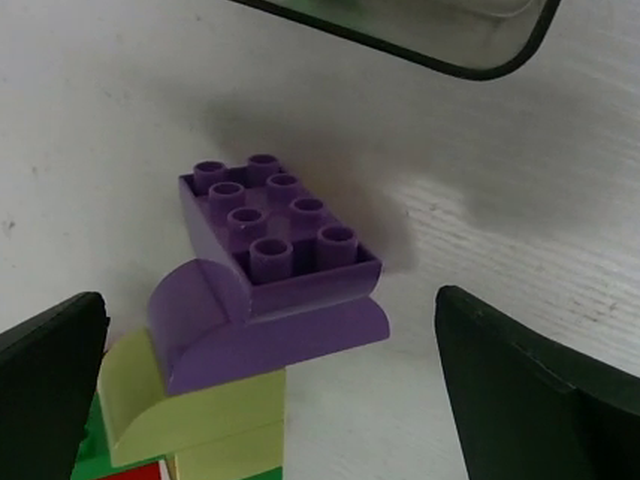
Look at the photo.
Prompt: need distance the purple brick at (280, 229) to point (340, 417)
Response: ~10.9 cm.

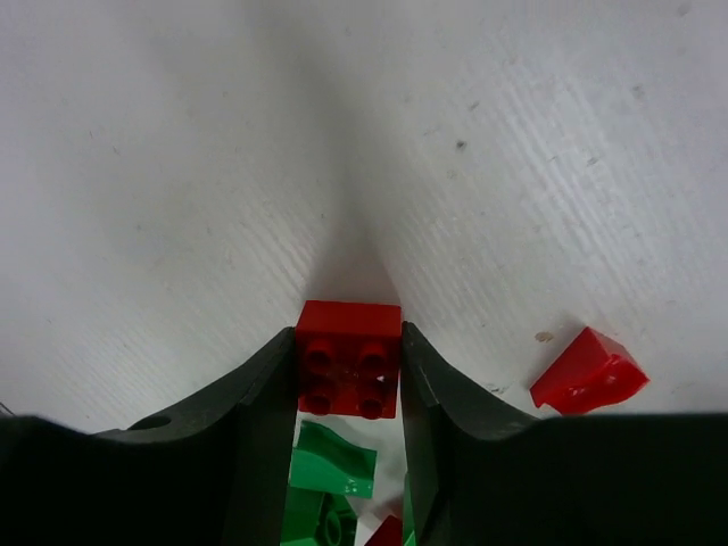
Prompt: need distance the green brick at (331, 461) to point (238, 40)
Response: ~14.4 cm.

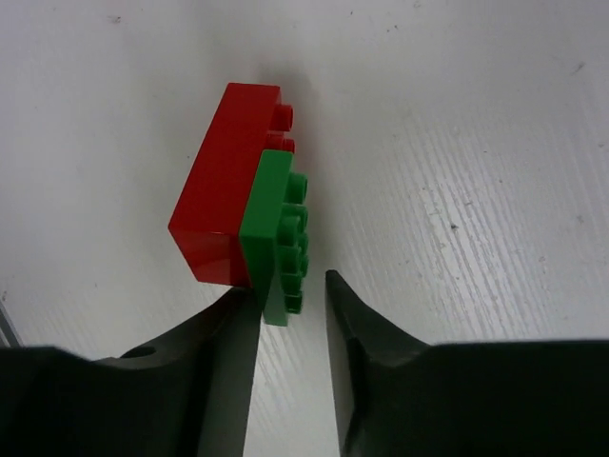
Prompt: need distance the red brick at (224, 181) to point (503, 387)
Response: ~9.0 cm.

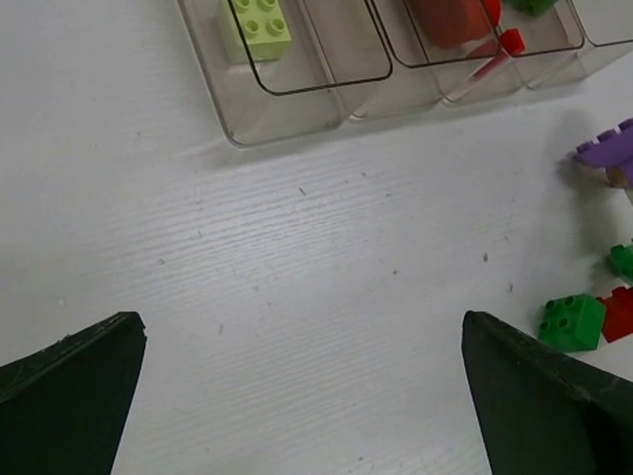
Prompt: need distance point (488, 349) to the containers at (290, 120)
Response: ~19.9 cm.

